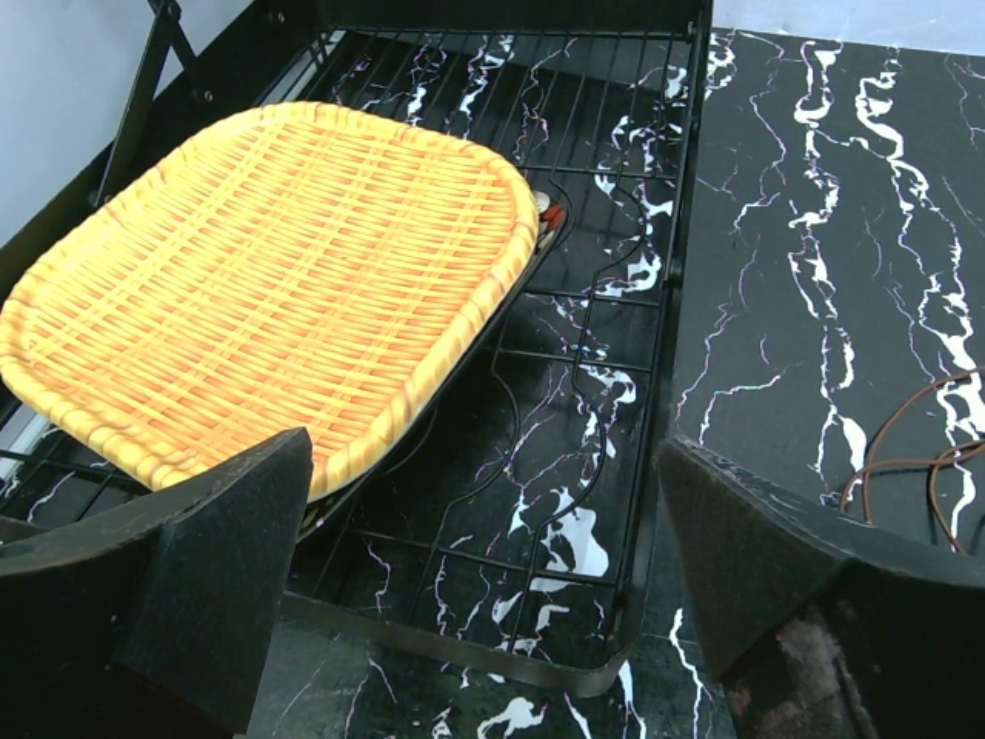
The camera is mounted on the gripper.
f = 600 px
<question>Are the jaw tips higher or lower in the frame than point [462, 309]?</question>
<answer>lower</answer>
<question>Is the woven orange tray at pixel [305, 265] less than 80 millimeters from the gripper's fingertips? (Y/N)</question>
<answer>N</answer>
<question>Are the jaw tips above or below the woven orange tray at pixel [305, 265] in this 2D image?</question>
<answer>below</answer>
